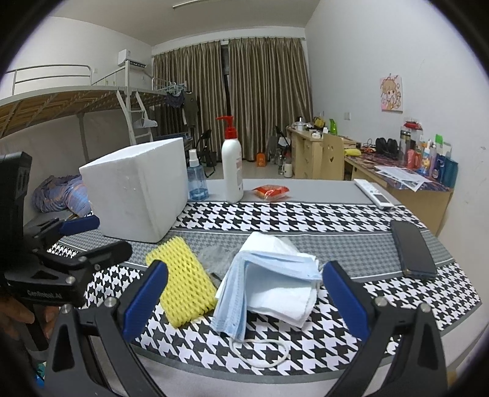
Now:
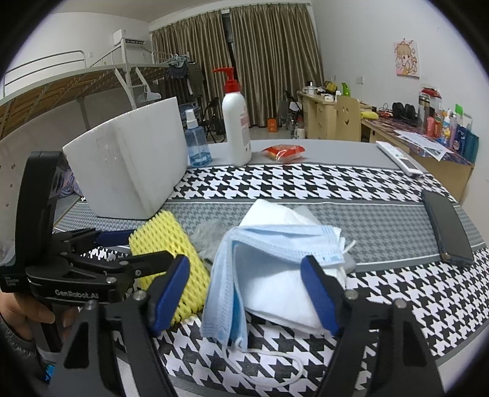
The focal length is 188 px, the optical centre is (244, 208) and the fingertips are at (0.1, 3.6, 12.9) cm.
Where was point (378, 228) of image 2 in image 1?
[346, 253]
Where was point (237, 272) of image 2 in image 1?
[245, 282]
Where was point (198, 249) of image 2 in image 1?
[204, 267]
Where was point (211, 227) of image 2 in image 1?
[213, 252]
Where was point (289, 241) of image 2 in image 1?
[281, 263]
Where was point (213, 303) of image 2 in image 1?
[225, 305]
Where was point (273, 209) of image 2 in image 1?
[266, 238]
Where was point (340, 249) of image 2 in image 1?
[317, 270]
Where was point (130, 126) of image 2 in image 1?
[149, 162]
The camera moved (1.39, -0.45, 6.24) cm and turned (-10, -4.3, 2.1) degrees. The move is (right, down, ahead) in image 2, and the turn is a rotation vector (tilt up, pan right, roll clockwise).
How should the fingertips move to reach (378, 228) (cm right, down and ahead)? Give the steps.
Same point in image 1: (346, 253)
Lens distortion: too large to triangulate
Depth ≈ 18.9 cm
Right of the camera ≈ 16.5 cm
Down from the camera ≈ 2.5 cm
From the fingertips = (right, down, depth) − fingertips = (16.5, 2.5, 18.9) − (0.1, 3.6, 12.9) = (16.4, -1.1, 6.0) cm
Between the fingers? no
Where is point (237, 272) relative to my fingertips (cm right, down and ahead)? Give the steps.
Same point in image 1: (245, 282)
Lens distortion: too large to triangulate
Depth ≈ 12.2 cm
Right of the camera ≈ -0.5 cm
Down from the camera ≈ 4.3 cm
From the fingertips = (right, down, depth) − fingertips = (-0.5, 4.3, 12.2) − (0.1, 3.6, 12.9) = (-0.6, 0.7, -0.7) cm
Between the fingers? yes
